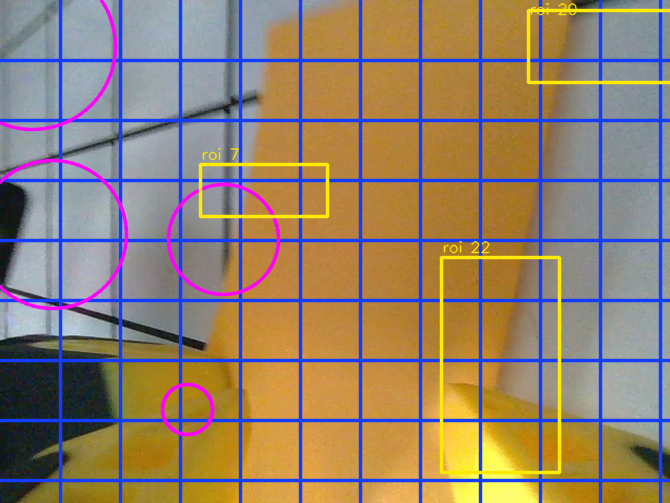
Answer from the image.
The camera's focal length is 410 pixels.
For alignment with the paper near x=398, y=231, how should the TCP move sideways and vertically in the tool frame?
right by 1.6cm, up by 2.6cm
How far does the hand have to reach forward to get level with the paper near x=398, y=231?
4.1cm
